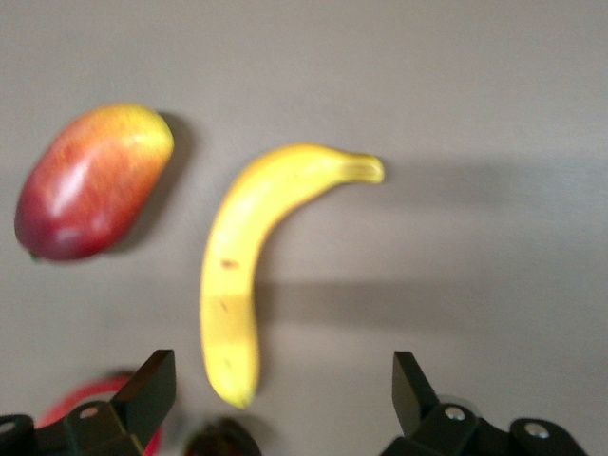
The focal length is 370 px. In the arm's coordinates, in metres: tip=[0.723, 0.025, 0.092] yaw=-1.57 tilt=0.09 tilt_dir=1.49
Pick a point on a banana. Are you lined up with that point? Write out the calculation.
Banana: at (232, 275)
Spot straight below the gripper: (305, 308)
Gap right in the picture: about -0.041 m
Gap up in the picture: about 0.031 m
Picture right, in the arm's axes = (cos(yaw), sin(yaw)) = (cos(-1.57), sin(-1.57)) = (0.001, -1.000)
Picture up, in the arm's axes = (-sin(yaw), cos(yaw)) = (1.000, 0.001)
Move = gap right * picture right + gap up * picture up = -0.041 * (0.001, -1.000) + 0.031 * (1.000, 0.001) = (0.031, 0.041) m
Goal = tip + move = (0.723, 0.025) + (0.031, 0.041) = (0.754, 0.066) m
Length of the move = sqrt(0.031^2 + 0.041^2) = 0.051 m
Lined up (within 0.02 m)? 0.051 >= 0.02, so no
